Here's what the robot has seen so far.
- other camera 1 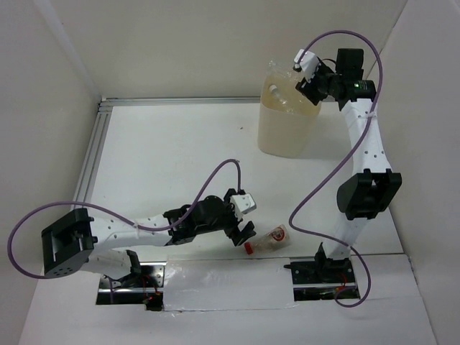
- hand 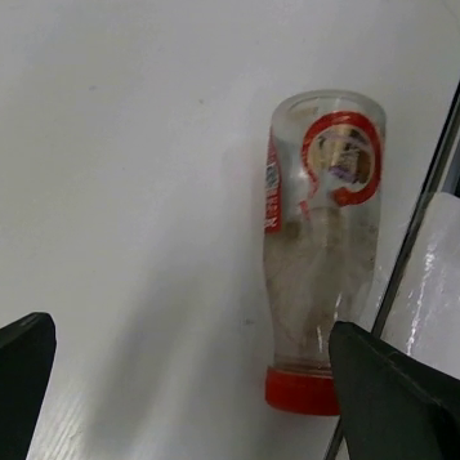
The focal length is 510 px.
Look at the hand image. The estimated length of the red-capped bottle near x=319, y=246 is 5.9 inches.
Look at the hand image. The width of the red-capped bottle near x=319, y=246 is 2.2 inches.
